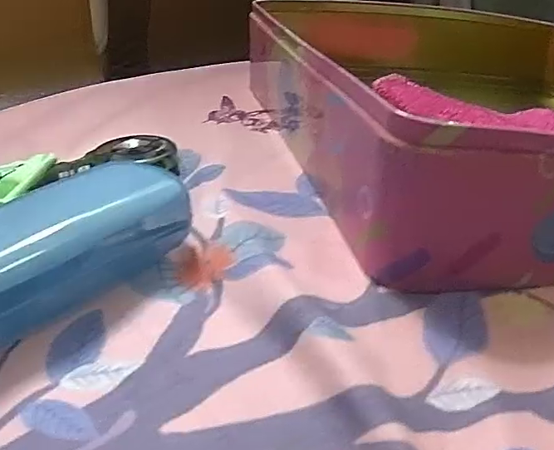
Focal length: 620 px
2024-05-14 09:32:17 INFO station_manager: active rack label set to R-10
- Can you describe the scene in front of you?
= I see a table surface in pale pink with a printed pattern of branches, leaves and a flower. A shiny blue rounded object is on the left with something green and something black beside it, and an open pink container stands on the right. The background behind the table is dark and brownish.
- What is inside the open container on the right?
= A bright pink fuzzy item
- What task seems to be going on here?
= It isn't clear from this one view, but it may involve moving items into or out of the open container on the table.
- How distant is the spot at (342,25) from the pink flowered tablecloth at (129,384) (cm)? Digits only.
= 39.3
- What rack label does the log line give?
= The log line gives the rack label as R-10.
